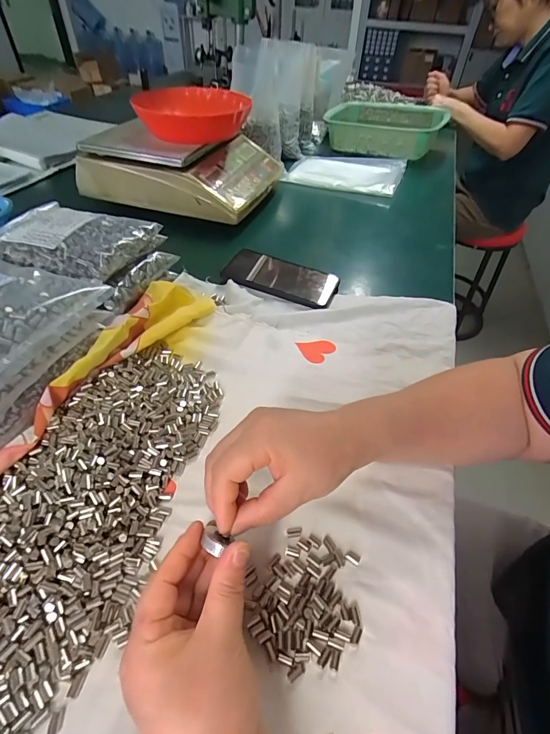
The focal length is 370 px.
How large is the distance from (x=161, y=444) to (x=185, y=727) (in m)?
0.201

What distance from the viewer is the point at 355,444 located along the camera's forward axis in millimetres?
247

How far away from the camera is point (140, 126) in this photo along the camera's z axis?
655 mm

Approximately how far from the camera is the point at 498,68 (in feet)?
3.681

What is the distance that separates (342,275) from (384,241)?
0.170 metres

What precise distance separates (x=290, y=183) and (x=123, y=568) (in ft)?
2.634

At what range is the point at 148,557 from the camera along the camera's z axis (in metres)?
0.278

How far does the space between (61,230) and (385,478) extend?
1.445ft

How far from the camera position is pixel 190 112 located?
29.00 inches

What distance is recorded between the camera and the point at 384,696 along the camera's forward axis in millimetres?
227

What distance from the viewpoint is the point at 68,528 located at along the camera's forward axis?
0.273 metres

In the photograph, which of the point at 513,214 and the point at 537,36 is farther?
the point at 513,214

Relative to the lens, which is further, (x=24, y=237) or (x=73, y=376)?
(x=24, y=237)

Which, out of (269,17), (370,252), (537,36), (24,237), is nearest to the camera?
(24,237)

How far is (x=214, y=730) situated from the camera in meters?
0.172

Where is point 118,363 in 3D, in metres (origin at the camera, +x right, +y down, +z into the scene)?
(-0.172, -0.003, 0.401)

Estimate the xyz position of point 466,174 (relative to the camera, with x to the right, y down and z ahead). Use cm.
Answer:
(62.1, -62.1, 118.5)

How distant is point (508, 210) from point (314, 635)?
58.03 inches

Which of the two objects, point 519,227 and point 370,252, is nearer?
point 370,252

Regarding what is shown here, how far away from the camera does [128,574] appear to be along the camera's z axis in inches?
10.57

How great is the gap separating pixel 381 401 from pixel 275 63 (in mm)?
833

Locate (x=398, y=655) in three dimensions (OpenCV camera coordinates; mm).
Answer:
(82, 190, 242)

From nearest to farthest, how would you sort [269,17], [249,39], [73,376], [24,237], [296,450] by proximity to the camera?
[296,450], [73,376], [24,237], [249,39], [269,17]
